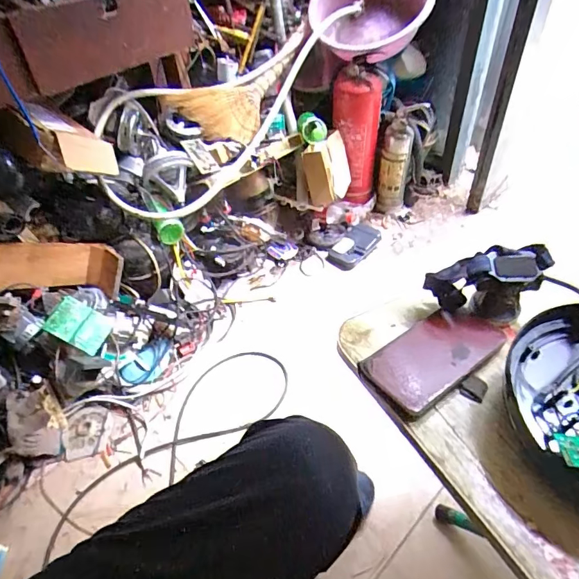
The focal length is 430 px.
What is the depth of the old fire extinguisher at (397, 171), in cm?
138.9
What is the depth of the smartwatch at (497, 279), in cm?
50.8
